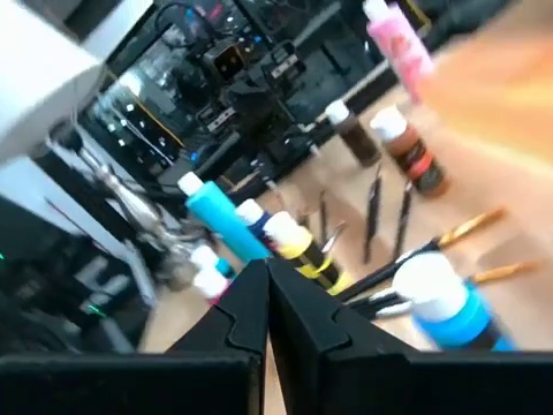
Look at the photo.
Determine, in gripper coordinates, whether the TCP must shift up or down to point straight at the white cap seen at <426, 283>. It's down.
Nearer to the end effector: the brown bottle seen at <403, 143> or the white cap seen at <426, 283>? It's the white cap that's closer.
